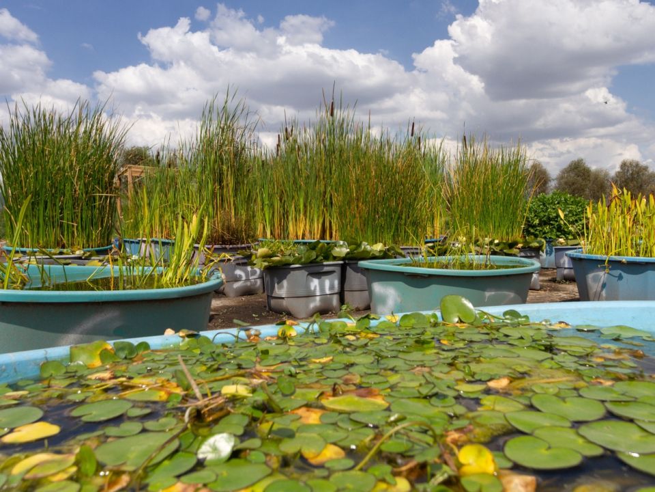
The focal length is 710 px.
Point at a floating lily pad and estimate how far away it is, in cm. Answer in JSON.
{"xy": [540, 454], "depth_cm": 80.4}
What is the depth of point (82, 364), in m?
1.070
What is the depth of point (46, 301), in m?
1.156
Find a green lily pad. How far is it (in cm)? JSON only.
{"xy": [135, 450], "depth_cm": 80.5}
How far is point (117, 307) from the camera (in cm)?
120.0
